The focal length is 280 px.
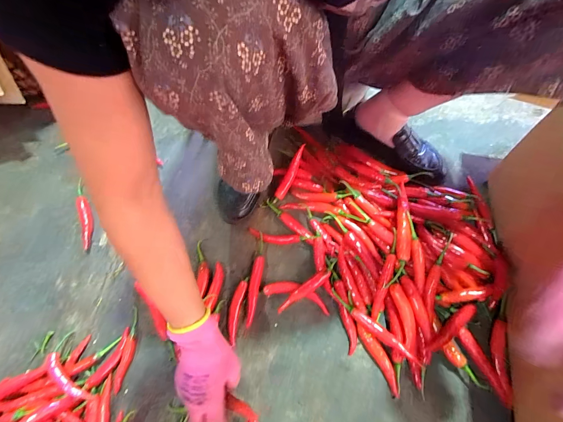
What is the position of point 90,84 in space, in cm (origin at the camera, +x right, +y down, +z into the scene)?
(-14.2, -9.5, 20.7)

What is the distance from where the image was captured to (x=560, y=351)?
0.242m

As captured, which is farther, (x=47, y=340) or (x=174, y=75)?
(x=47, y=340)

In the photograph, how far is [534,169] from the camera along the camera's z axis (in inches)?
16.22

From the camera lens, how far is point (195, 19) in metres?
0.164

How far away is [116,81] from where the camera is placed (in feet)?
0.680

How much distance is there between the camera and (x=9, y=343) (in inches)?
20.07

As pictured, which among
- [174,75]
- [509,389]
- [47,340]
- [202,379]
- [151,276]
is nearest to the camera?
[174,75]

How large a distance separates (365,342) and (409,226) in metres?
0.214

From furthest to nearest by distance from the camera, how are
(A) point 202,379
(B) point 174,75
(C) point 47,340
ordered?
1. (C) point 47,340
2. (A) point 202,379
3. (B) point 174,75

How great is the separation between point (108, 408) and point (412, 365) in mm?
506

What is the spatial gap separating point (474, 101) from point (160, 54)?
28.79 inches

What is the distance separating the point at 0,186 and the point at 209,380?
671mm

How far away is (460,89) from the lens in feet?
1.312

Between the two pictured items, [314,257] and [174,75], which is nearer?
[174,75]

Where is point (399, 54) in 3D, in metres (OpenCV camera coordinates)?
(0.162, -0.214, 0.381)

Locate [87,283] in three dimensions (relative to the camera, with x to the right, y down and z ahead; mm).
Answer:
(-381, 142, 546)

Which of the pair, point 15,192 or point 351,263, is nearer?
point 351,263

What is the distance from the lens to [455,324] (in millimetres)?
472

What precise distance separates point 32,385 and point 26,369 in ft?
0.109

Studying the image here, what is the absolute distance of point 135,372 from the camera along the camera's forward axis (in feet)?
1.582

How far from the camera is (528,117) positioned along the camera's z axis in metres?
0.648

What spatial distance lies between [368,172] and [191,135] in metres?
0.406
